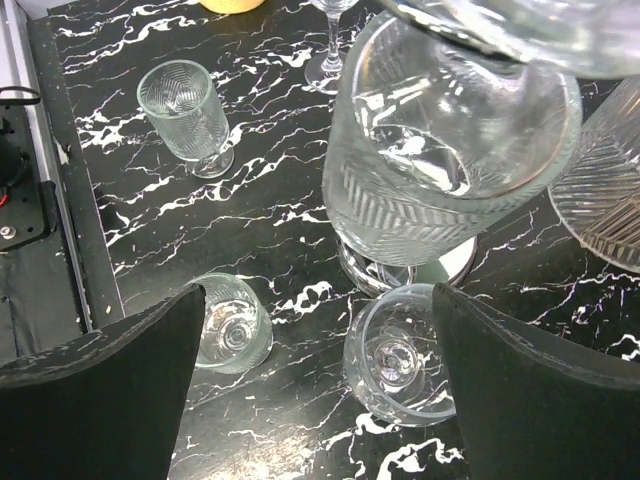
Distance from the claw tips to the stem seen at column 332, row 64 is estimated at 42.0 centimeters.
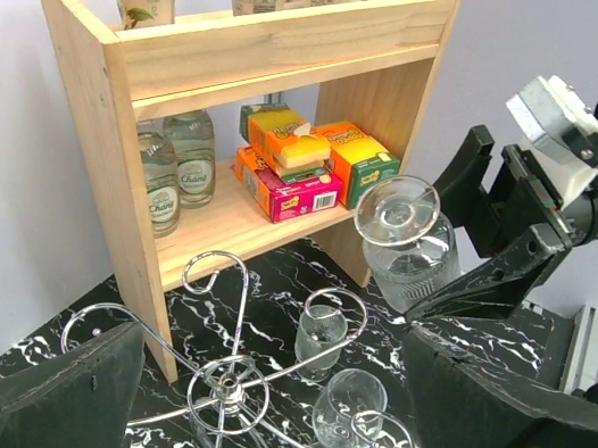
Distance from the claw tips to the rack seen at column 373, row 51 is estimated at 42.8 centimeters.
